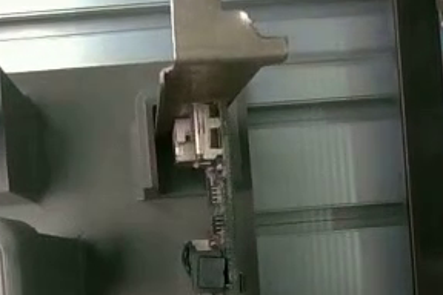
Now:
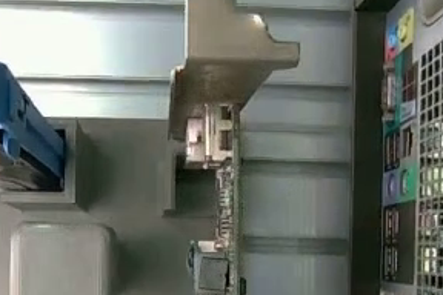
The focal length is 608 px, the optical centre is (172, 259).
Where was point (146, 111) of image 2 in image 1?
[106, 54]
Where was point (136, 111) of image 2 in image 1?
[91, 56]
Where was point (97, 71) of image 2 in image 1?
[32, 6]
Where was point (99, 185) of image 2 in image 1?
[51, 164]
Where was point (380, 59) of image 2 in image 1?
out of view
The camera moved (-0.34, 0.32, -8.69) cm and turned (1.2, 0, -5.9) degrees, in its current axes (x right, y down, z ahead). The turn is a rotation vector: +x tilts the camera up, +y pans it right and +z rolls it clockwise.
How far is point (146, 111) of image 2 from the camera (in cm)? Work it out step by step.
Match in image 1: (106, 54)
Lens distortion: small
Without the rotation = (106, 54) rotated by (-1.2, 0, 5.9) degrees = (127, 62)
Parallax in y = 62 - 111 = -49 px
Pixels from centre = 62 - 259 = -197 px
Depth = (focal length · move down - pixels from centre · move ahead) / parallax = (608 · 0.32 - (-197) · (-8.69)) / (-49) = (194.56 - 1711.93) / (-49) = -1517.37 / (-49) = 31.0 cm
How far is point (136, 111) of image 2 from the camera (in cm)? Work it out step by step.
Match in image 1: (91, 56)
Lens distortion: small
Without the rotation = (91, 56) rotated by (-1.2, 0, 5.9) degrees = (112, 63)
Parallax in y = 63 - 111 = -48 px
Pixels from centre = 63 - 259 = -196 px
Depth = (focal length · move down - pixels from centre · move ahead) / parallax = (608 · 0.32 - (-196) · (-8.69)) / (-48) = (194.56 - 1703.24) / (-48) = -1508.68 / (-48) = 31.4 cm
